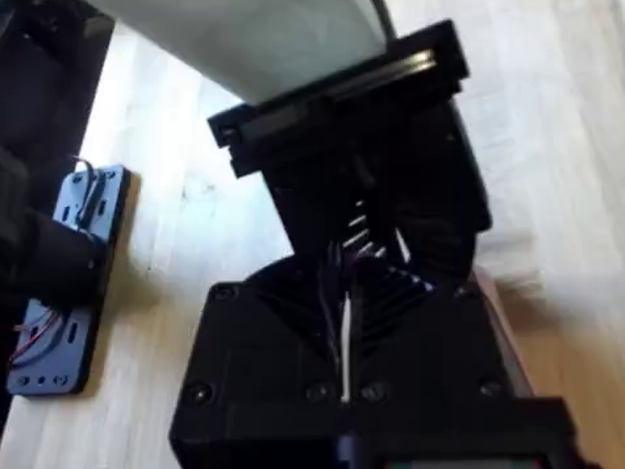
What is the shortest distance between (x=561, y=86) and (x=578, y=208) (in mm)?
100

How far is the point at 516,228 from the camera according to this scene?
30.8 centimetres

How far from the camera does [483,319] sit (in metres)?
0.134

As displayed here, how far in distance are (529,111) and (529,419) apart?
0.962 ft

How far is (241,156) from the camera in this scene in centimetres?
20.0

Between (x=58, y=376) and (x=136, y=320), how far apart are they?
0.227ft

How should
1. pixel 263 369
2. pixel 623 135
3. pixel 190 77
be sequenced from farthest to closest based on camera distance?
pixel 190 77 → pixel 623 135 → pixel 263 369

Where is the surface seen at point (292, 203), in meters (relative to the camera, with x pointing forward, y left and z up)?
(0.213, 0.009, 0.014)

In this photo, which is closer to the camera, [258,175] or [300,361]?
[300,361]

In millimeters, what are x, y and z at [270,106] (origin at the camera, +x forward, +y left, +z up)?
(185, 16, 49)

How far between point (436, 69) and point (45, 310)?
1.246 ft

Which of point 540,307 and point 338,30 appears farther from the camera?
point 540,307

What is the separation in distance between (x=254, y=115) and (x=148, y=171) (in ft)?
0.954

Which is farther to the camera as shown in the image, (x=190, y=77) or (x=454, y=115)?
(x=190, y=77)

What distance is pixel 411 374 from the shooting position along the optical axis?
0.385 feet

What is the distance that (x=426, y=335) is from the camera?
129mm

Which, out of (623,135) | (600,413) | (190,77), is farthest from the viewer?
(190,77)

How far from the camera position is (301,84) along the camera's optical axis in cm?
17.7

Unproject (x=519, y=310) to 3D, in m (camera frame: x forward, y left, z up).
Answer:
(0.288, -0.126, -0.046)

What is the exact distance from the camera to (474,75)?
36.7cm

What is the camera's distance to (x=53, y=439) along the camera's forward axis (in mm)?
372

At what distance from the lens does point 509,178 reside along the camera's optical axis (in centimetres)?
32.3

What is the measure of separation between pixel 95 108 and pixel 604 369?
1.676 ft
